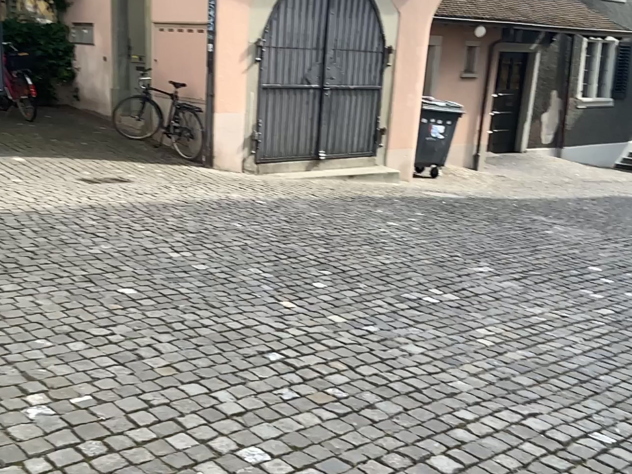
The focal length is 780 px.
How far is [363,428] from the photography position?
3108mm

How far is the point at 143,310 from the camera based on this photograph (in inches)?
166

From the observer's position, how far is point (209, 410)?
10.2ft

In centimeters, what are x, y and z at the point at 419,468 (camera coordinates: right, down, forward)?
(37, 84, 283)

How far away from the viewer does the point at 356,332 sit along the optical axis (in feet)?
14.1

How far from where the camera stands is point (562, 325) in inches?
196

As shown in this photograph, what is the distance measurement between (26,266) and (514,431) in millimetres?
3131

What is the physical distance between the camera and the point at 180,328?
13.1 ft

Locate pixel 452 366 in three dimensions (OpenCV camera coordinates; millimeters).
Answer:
(686, 651, 3965)

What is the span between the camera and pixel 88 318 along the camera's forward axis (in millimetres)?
3995

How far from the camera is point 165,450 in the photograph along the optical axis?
273cm

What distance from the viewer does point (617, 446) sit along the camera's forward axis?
3.23 m

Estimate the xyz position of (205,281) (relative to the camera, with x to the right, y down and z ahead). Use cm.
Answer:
(-70, 28, 495)
